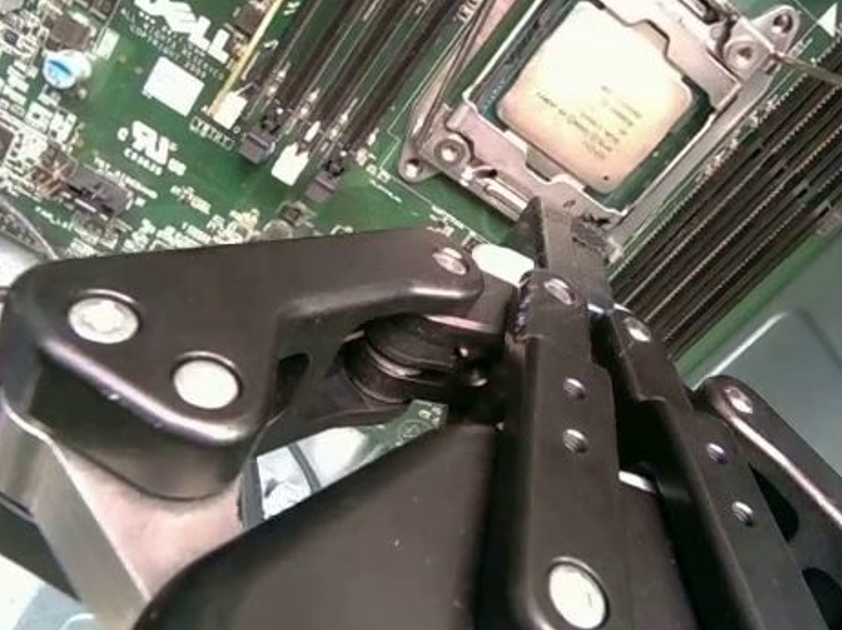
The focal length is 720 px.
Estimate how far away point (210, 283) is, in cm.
8.2
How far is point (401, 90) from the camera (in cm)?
19.9
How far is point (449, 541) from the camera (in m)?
0.071
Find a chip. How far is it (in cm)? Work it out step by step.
Location: (600, 97)
Edges: (537, 50), (657, 145)
Apparent span = √((657 - 537)² + (145 - 50)²) = 153 px
Real span ≈ 4.3 cm
Distance from the camera = focal length × real span / apparent span = 720 × 4.3 / 153 = 20.2 cm
